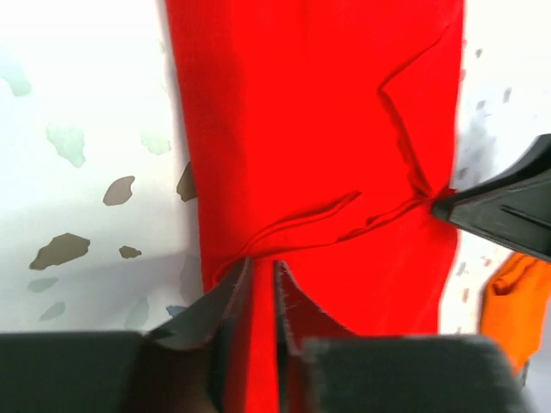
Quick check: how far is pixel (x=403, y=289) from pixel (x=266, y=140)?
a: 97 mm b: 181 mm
b

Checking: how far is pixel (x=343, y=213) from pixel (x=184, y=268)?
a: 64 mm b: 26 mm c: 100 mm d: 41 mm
c

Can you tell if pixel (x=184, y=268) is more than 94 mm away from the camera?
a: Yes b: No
a

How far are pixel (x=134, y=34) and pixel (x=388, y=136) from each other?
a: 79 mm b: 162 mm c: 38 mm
b

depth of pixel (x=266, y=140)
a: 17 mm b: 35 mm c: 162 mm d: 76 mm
c

